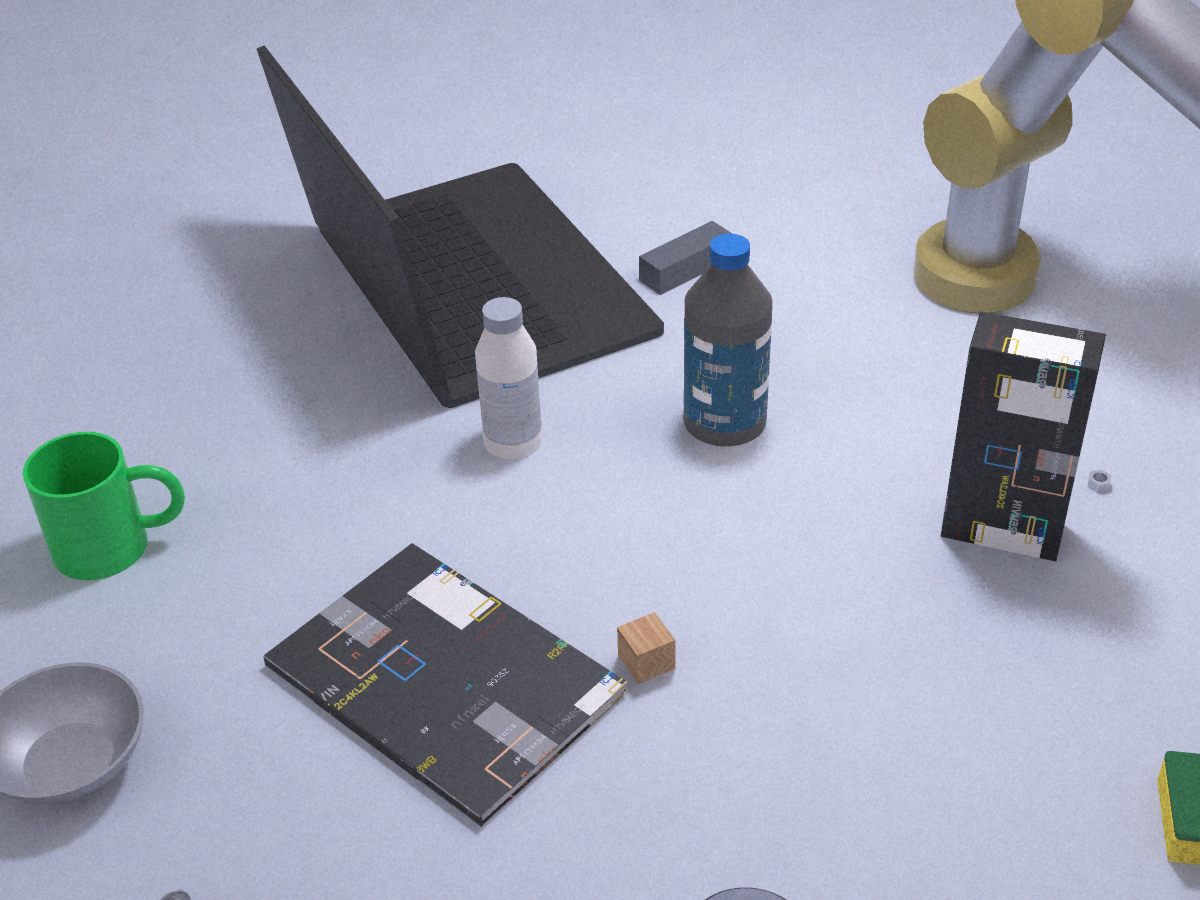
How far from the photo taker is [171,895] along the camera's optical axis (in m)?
0.99

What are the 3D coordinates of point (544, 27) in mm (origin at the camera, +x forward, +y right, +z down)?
(1870, -63, -482)

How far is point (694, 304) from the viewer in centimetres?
125.4

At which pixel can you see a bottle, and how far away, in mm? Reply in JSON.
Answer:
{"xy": [508, 382], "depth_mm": 1265}

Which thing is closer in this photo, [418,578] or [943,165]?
[418,578]

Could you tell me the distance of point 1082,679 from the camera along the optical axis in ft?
3.71

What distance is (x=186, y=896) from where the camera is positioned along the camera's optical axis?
0.99 meters

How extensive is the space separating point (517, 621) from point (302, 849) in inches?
8.85

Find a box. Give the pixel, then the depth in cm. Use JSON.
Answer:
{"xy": [1020, 433], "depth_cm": 114.9}

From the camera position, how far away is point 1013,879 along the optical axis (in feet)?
3.32

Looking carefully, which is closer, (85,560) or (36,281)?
(85,560)

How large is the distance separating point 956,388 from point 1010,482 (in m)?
0.20

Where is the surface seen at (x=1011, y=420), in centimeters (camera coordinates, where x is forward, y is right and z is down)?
(114.5, 28.7, -2.1)

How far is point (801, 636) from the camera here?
1167 millimetres

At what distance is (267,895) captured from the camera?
1.02 meters

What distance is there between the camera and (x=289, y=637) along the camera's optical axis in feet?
3.83

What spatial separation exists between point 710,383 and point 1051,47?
360 mm

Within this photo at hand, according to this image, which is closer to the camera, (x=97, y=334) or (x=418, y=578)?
(x=418, y=578)

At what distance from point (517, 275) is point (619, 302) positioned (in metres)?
0.10
